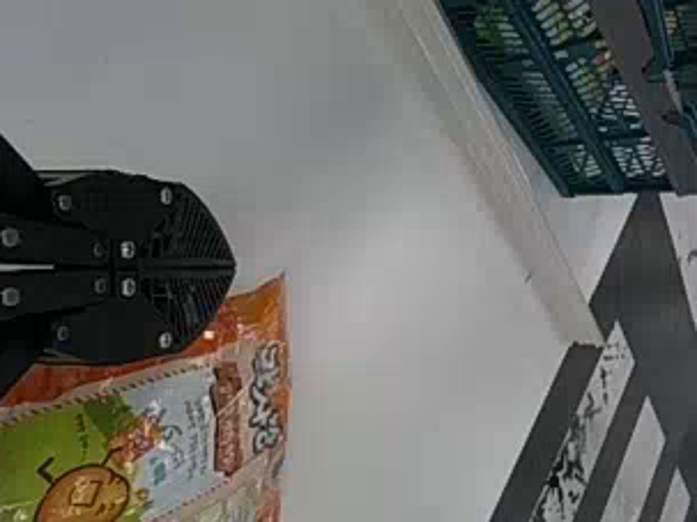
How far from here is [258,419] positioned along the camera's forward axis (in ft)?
1.01

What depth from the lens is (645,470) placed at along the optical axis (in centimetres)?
291.2

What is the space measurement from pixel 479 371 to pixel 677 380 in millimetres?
3499

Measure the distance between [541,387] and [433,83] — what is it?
0.37 m

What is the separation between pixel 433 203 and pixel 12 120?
30.2cm

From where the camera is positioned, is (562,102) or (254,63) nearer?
(254,63)

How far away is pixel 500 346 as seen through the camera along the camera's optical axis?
51.8cm

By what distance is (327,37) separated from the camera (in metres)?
0.36

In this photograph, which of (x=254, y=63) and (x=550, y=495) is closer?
(x=254, y=63)

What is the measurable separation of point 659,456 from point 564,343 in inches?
126.96

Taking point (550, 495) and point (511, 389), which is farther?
point (550, 495)

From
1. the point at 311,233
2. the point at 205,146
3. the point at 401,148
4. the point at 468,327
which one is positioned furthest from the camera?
the point at 468,327

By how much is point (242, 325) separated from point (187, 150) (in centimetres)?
10.7

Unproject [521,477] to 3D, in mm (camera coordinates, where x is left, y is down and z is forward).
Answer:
(-712, 892, 1999)

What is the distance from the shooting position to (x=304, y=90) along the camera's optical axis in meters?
0.35

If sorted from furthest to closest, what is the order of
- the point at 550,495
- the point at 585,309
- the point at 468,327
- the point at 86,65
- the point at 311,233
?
the point at 550,495, the point at 585,309, the point at 468,327, the point at 311,233, the point at 86,65

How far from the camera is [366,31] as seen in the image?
379mm

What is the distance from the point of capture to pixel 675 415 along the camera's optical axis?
126.44 inches

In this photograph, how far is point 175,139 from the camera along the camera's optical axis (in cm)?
29.5

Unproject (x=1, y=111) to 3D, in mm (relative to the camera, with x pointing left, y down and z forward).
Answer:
(162, -70, 244)

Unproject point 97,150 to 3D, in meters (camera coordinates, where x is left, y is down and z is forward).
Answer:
(0.130, -0.058, 0.270)

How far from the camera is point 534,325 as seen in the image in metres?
0.56

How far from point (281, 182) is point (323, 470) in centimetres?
21.6
